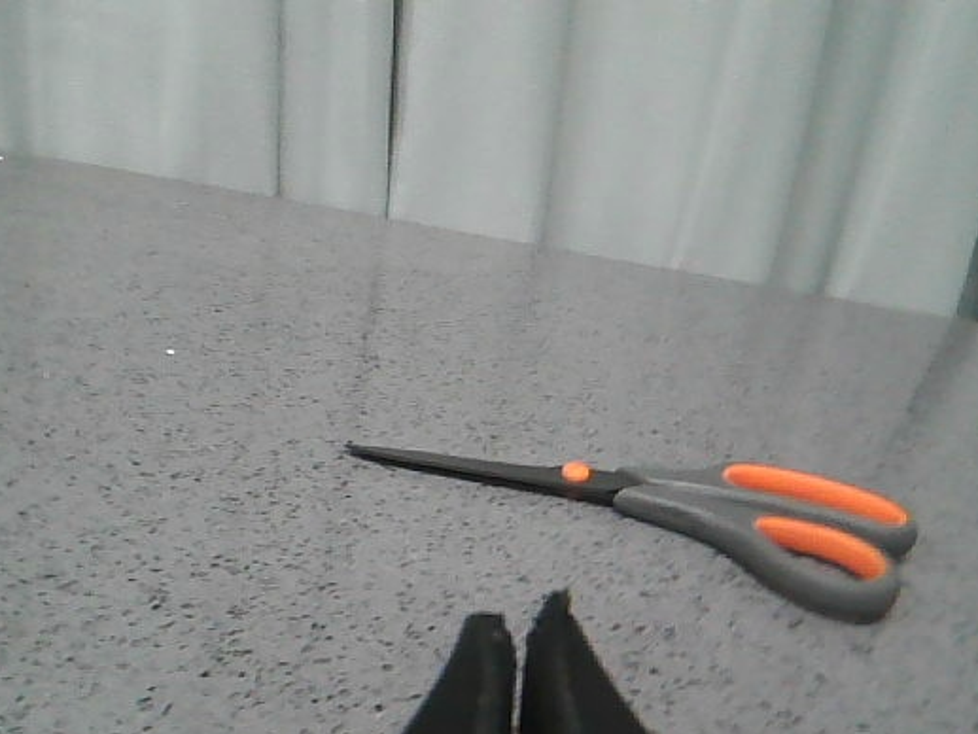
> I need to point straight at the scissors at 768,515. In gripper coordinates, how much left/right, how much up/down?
right 8.7 centimetres / down 7.2 centimetres
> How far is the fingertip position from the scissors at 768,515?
22.1 centimetres
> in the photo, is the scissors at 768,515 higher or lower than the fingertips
higher
